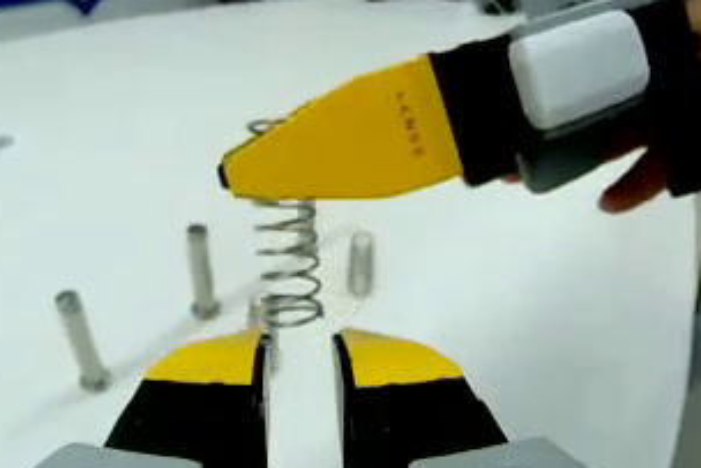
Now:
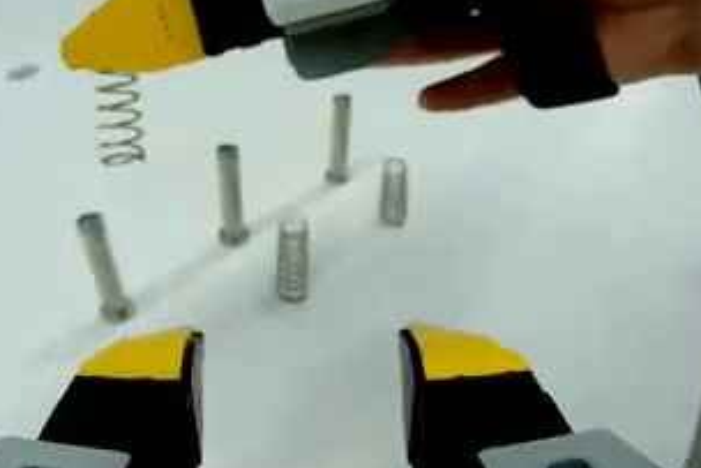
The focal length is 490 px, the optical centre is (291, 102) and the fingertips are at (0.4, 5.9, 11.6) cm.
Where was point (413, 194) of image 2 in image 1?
[380, 265]
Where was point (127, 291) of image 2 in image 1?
[105, 363]
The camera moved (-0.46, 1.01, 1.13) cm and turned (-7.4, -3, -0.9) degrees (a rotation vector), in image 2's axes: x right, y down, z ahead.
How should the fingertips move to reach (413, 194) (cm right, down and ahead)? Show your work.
Match in image 1: (380, 265)
Lens distortion: small
Corrected for the turn = (380, 265) rotated by (7.4, 3, 0.9) degrees = (401, 200)
Parallax in x = 401 − 413 = -12 px
Pixels from centre = 401 − 291 = 110 px
Depth = (focal length × move right − pixels from centre × move ahead) ÷ parallax = (490 × (-0.46) − 110 × 1.13) ÷ (-12) = (-225.4 − 124.3) ÷ (-12) = -349.7 ÷ (-12) = 29.1 cm
Right of the camera ≈ 7.6 cm
Down from the camera ≈ 5.7 cm
Offset = (right, down, depth) − fingertips = (7.6, 5.7, 29.1) − (0.4, 5.9, 11.6) = (7.2, -0.2, 17.5) cm
Between the fingers? no
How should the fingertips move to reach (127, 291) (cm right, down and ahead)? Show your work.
Match in image 1: (105, 363)
Lens distortion: too large to triangulate
Depth ≈ 22.0 cm
Right of the camera ≈ -8.1 cm
Down from the camera ≈ 9.4 cm
Offset = (right, down, depth) − fingertips = (-8.1, 9.4, 22.0) − (0.4, 5.9, 11.6) = (-8.5, 3.5, 10.4) cm
Between the fingers? no
